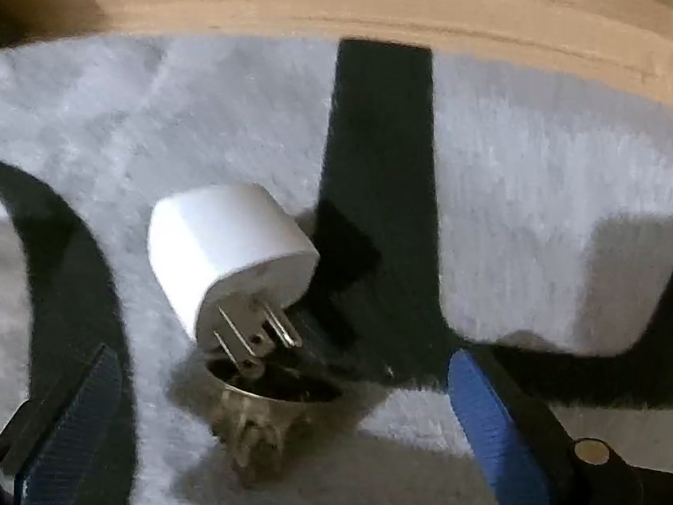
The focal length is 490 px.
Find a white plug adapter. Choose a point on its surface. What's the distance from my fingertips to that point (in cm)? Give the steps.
Where the fingertips would meet: pixel (286, 362), depth ≈ 12.9 cm
White plug adapter: pixel (232, 260), depth ≈ 11.3 cm
Ahead = object depth − fingertip depth = 11.3 − 12.9 = -1.6 cm
Right of the fingertips ≈ -1.3 cm
Down from the fingertips ≈ -2.9 cm
Straight-line distance = √(ahead² + right² + down²) = √((-1.6)² + (-1.3)² + (-2.9)²) = 3.6 cm
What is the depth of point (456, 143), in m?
0.174
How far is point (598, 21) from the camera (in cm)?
22.1
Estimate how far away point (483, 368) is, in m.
0.097
